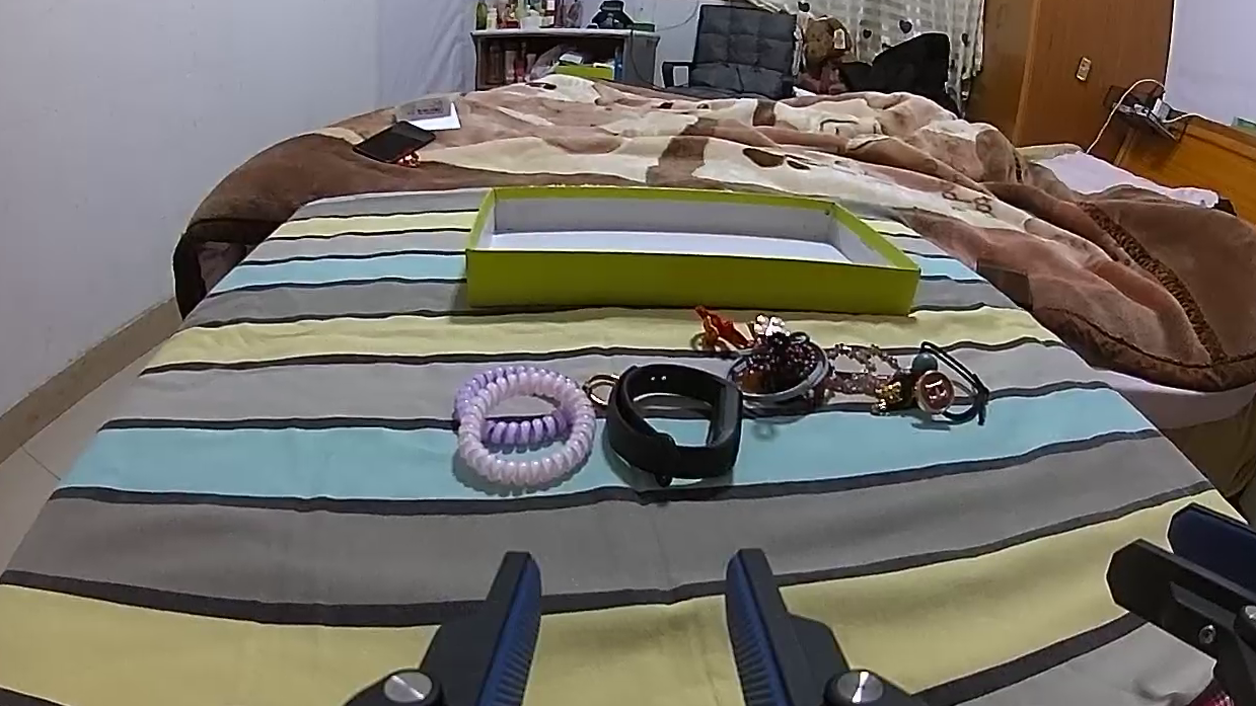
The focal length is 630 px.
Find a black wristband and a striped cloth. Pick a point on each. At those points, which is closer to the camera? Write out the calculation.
Black wristband: pixel (641, 445), depth ≈ 22.8 cm
Striped cloth: pixel (264, 541), depth ≈ 18.5 cm
Compare the depths: 18.5 < 22.8
Closer: striped cloth
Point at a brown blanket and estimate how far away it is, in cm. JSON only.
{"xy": [1159, 290], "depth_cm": 63.6}
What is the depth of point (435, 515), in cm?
20.7
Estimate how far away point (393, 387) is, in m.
0.271
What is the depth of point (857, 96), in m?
1.460
